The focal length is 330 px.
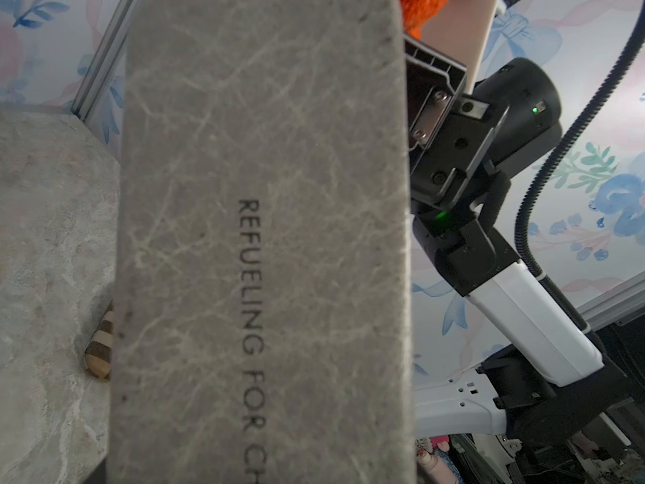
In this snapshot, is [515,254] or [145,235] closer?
[145,235]

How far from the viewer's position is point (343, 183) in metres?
0.070

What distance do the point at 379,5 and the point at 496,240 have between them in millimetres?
307

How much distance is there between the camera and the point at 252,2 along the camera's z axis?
72 mm

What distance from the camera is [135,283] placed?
0.202 feet

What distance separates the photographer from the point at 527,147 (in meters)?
0.302

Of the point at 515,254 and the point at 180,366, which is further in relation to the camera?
the point at 515,254

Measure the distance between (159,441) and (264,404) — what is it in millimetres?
22

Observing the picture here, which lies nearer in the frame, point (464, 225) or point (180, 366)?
point (180, 366)

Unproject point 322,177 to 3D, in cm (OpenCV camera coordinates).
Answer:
(-0.1, -1.2, 7.0)

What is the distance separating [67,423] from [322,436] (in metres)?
0.401

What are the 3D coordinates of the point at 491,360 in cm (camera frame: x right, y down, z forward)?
(18.9, 13.0, 42.2)

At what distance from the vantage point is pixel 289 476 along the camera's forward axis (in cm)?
6.2

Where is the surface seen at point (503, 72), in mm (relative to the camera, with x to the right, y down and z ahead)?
(135, -123, 297)

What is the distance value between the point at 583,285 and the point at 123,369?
2.755ft

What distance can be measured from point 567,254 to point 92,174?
2.992 ft

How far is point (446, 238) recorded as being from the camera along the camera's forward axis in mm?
336

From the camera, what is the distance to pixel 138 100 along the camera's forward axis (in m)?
0.066

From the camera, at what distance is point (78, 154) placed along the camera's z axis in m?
0.593

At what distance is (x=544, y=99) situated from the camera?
28.8 centimetres

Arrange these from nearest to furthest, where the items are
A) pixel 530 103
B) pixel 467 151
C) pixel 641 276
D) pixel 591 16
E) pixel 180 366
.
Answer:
pixel 180 366 → pixel 467 151 → pixel 530 103 → pixel 591 16 → pixel 641 276

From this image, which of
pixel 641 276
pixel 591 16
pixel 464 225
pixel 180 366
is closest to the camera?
pixel 180 366

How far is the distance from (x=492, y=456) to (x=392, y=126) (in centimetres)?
149.7
